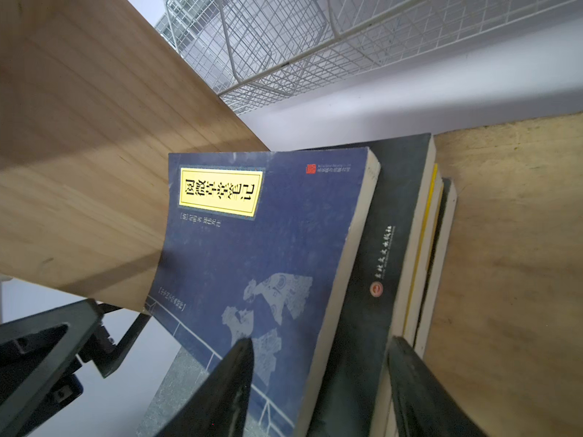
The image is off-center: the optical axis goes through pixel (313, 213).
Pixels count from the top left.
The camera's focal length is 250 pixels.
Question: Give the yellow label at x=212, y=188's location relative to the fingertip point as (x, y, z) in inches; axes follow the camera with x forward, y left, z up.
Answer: (3.6, 3.1, 2.6)

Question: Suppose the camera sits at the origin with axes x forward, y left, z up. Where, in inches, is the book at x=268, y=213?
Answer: (5.8, 1.2, -0.1)

